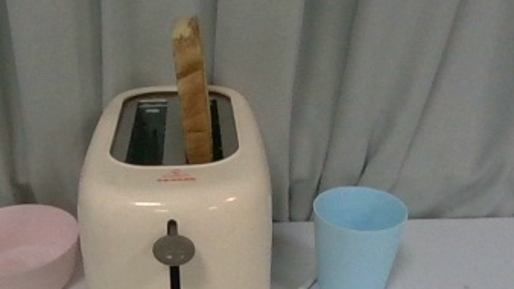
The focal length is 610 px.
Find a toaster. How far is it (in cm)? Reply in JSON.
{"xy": [174, 230], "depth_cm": 36.2}
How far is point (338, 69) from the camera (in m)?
0.541
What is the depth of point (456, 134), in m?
0.565
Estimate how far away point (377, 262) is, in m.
0.484
